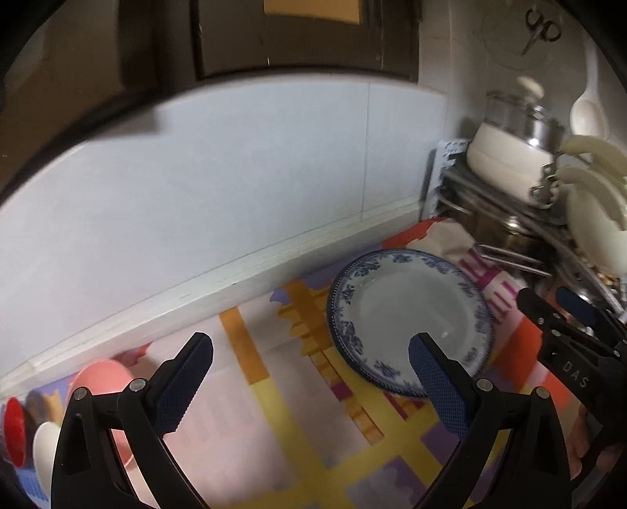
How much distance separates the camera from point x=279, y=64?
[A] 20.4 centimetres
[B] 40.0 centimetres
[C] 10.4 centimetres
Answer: A
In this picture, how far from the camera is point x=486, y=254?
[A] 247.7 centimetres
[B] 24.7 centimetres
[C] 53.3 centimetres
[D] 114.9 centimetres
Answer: B
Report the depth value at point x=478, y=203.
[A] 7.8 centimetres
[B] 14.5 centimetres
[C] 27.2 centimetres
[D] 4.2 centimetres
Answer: C
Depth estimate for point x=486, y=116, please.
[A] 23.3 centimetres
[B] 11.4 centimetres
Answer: A
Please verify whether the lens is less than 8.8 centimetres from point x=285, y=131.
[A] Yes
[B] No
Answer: B
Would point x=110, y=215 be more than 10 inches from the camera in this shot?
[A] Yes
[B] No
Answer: B
